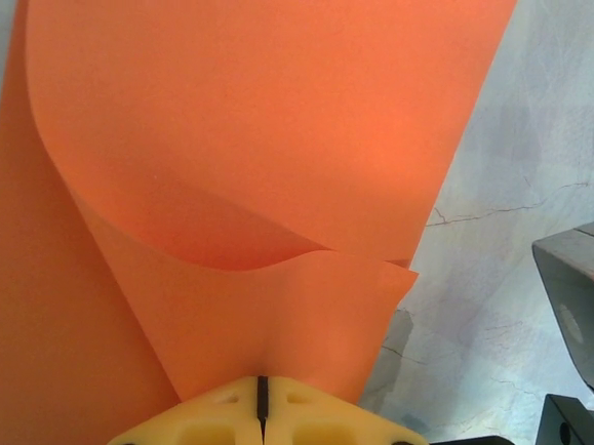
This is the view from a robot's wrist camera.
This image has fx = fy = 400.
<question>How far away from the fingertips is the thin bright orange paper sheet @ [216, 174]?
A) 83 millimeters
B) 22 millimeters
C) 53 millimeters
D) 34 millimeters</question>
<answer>C)</answer>
